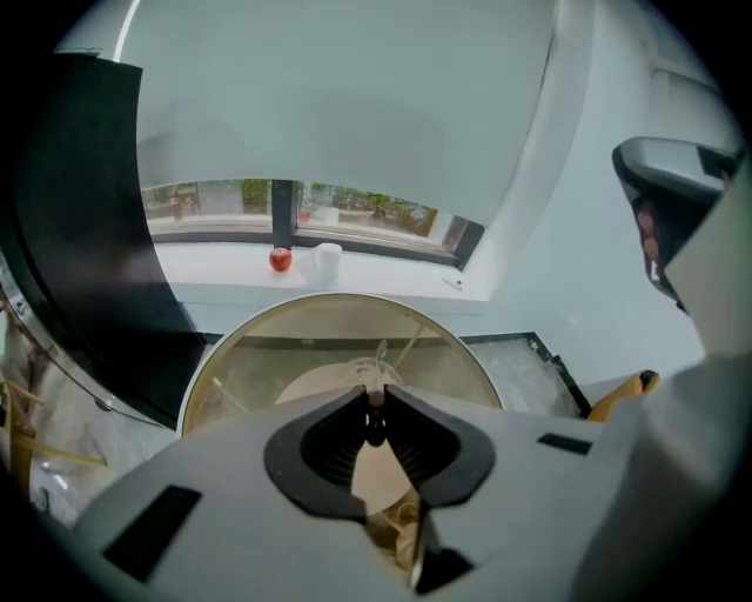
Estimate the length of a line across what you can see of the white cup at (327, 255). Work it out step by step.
Actual span ≈ 12.7 cm
Endpoints: (327, 242), (327, 280)
Apparent span = 280 − 242 = 38 px
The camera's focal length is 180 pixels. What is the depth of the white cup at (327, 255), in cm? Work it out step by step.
Distance from the camera = focal length × actual span / apparent span = 180 × 12.7 / 38 = 60.2 cm
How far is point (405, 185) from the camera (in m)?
0.556
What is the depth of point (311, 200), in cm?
72.5
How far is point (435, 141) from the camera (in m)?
0.462
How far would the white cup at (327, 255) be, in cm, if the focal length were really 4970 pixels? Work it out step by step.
Distance from the camera = focal length × actual span / apparent span = 4970 × 12.7 / 38 = 1661.0 cm
